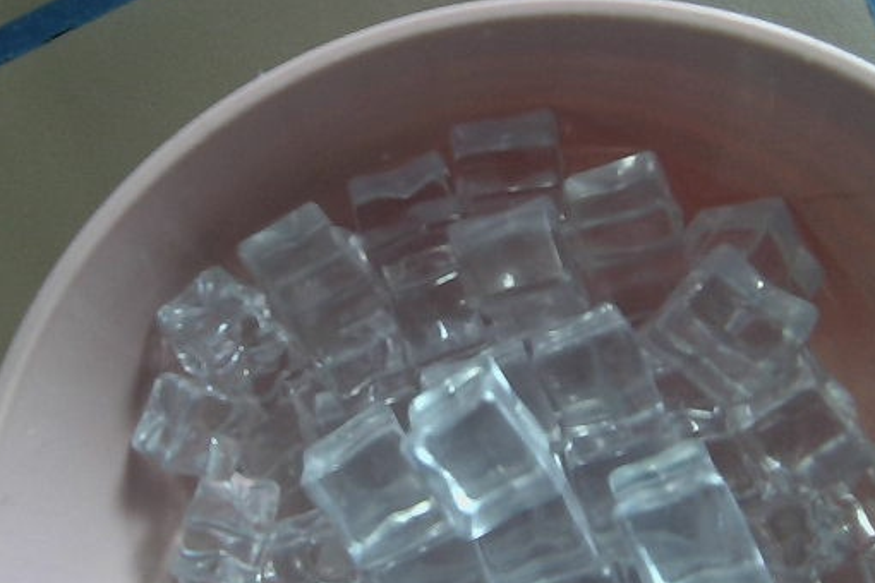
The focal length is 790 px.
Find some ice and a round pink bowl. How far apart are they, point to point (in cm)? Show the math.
Ice: pixel (361, 480), depth: about 17.2 cm
Round pink bowl: pixel (750, 108), depth: about 14.2 cm
Difference across the image: about 10.4 cm
Depth difference = 17.2 - 14.2 = 3.0 cm
Total distance = sqrt(difference across the image^2 + depth difference^2) = sqrt(10.4^2 + 3.0^2) = 10.8 cm
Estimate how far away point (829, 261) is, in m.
0.17
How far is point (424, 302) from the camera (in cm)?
17.1
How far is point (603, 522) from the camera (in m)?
0.17
